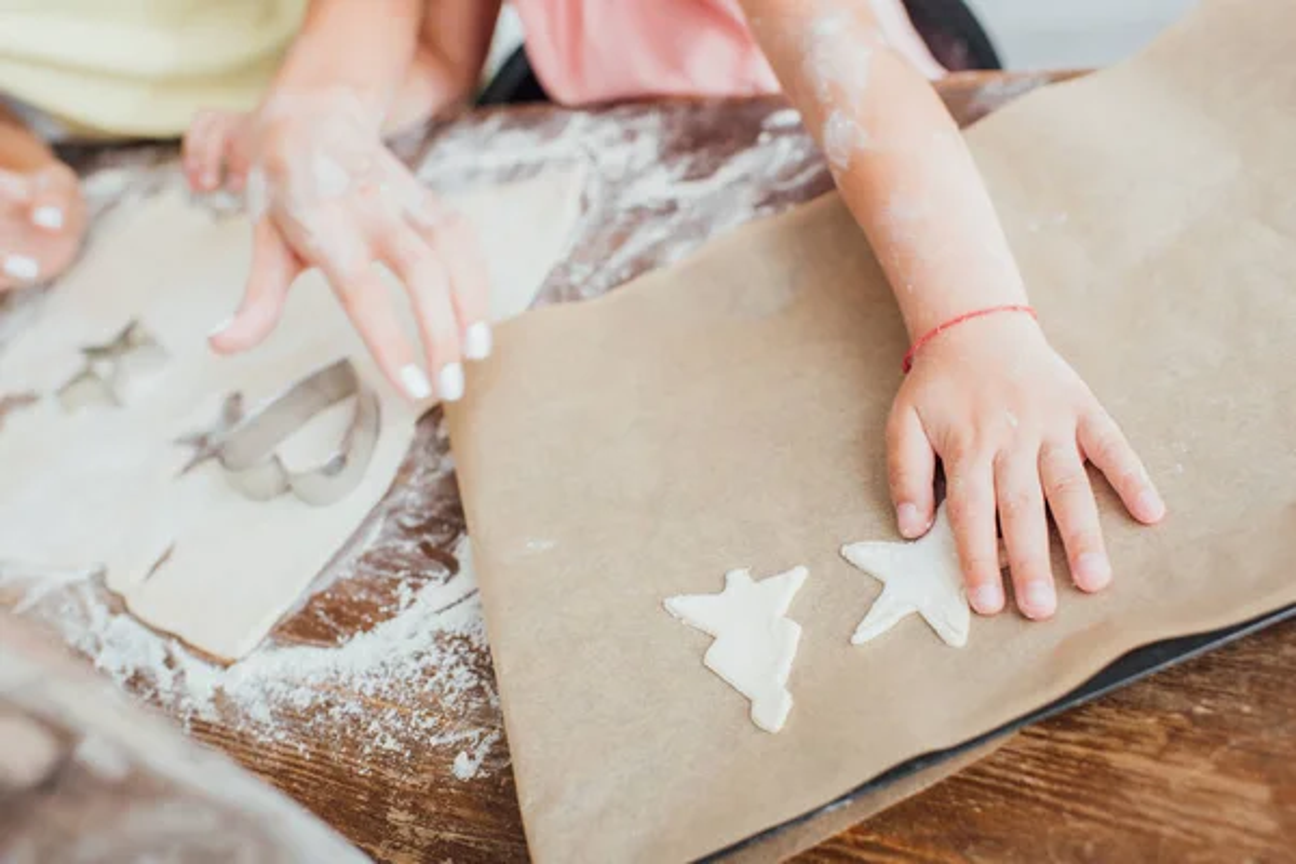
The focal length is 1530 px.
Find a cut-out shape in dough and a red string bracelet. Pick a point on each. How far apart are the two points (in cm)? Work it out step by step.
Cut-out shape in dough: pixel (750, 638), depth ≈ 54.0 cm
Red string bracelet: pixel (953, 325), depth ≈ 58.4 cm
Difference in the image plane ≈ 13.9 cm
Depth difference = 58.4 - 54.0 = 4.4 cm
Straight-line distance = √(difference in the image plane² + depth difference²) = √(13.9² + 4.4²) = 14.6 cm
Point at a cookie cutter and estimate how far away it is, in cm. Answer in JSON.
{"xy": [286, 422], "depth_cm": 68.0}
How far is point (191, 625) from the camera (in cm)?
63.2
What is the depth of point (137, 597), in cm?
64.8
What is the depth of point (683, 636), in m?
0.550
